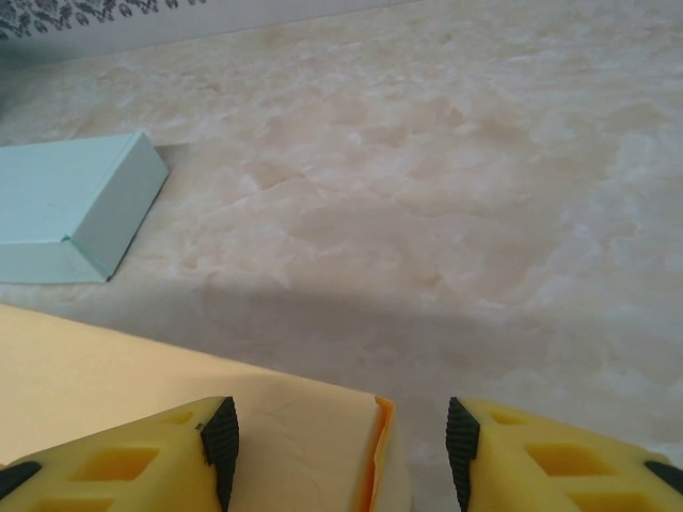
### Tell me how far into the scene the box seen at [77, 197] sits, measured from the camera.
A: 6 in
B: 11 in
B

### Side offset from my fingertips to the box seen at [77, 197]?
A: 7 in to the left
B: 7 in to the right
A

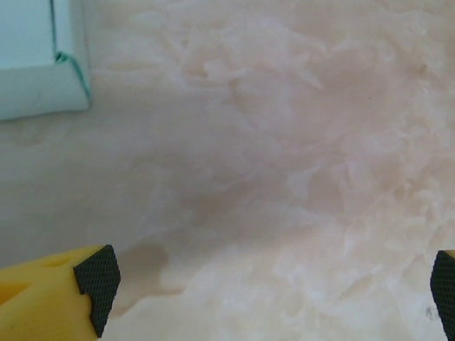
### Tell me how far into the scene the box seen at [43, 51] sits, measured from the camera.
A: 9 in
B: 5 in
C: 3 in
B

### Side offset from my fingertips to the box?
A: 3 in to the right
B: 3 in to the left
B

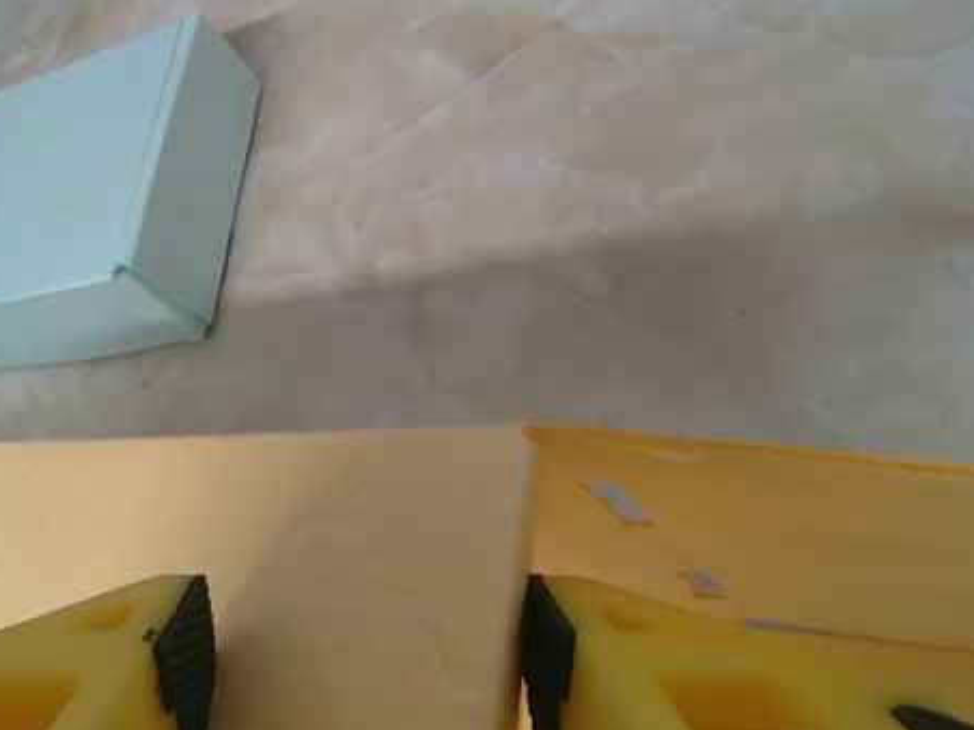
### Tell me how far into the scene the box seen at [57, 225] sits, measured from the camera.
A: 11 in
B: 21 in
A

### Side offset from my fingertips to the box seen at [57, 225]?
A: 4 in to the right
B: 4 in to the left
B

